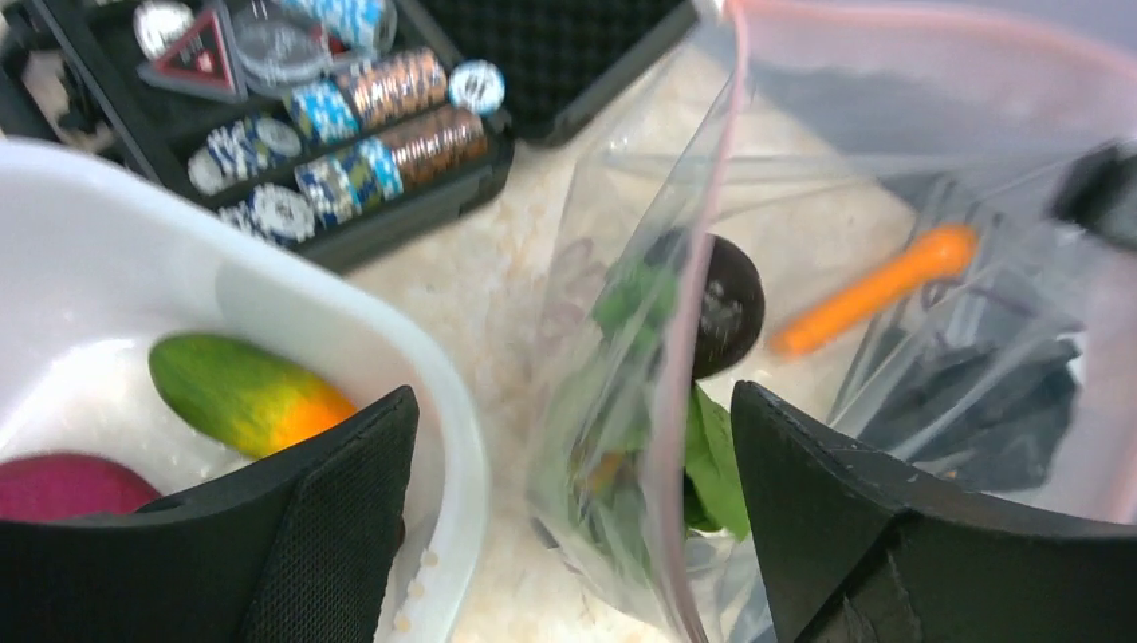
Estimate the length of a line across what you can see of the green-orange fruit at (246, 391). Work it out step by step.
Actual size: about 5.2 cm
Edges: (217, 441), (270, 352)
Size in pixels = sqrt((270 - 217)^2 + (441 - 352)^2) = 104 px
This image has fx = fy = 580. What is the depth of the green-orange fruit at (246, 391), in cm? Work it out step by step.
Distance from the camera = focal length * actual size / size in pixels = 580 * 5.2 / 104 = 29.0 cm
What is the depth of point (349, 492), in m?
0.101
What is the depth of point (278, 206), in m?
0.349
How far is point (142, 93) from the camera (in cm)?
36.4
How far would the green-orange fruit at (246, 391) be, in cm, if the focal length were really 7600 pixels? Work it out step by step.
Distance from the camera = focal length * actual size / size in pixels = 7600 * 5.2 / 104 = 380.0 cm
